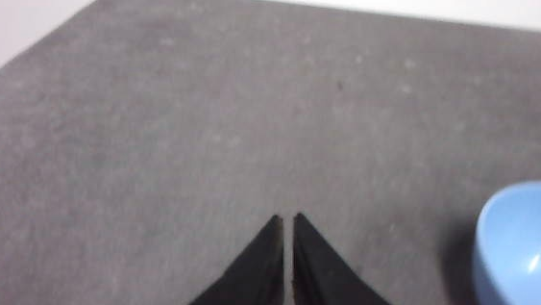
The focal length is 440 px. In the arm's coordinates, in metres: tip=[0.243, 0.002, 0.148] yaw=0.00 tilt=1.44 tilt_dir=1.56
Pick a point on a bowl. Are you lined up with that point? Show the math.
Bowl: pixel (532, 230)
Spot straight below the gripper: below the picture
Offset right in the picture: about 0.165 m
Offset up in the picture: about 0.122 m
Picture right, in the arm's axes = (cos(yaw), sin(yaw)) = (cos(0.00), sin(0.00)) = (1.000, 0.000)
Picture up, in the arm's axes = (-sin(yaw), cos(yaw)) = (0.000, 1.000)
Move = offset right * picture right + offset up * picture up = 0.165 * (1.000, 0.000) + 0.122 * (0.000, 1.000) = (0.165, 0.122) m
New position = tip + move = (0.243, 0.002) + (0.165, 0.122) = (0.408, 0.124) m
Distance to move = sqrt(0.165^2 + 0.122^2) = 0.205 m
Lined up (within 0.02 m)? 0.205 >= 0.02, so no
